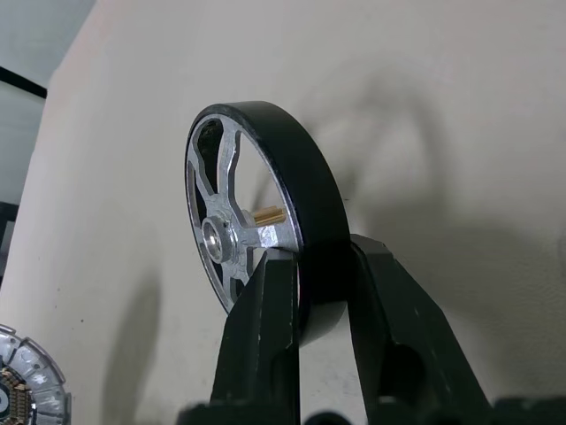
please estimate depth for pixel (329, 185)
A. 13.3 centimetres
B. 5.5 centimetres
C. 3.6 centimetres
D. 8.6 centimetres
D
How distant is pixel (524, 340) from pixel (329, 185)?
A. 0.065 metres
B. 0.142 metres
A
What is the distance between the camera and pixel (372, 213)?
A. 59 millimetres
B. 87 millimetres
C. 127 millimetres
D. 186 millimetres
C
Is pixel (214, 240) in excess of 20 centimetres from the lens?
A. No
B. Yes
A
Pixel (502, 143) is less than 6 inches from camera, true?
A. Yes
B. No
A
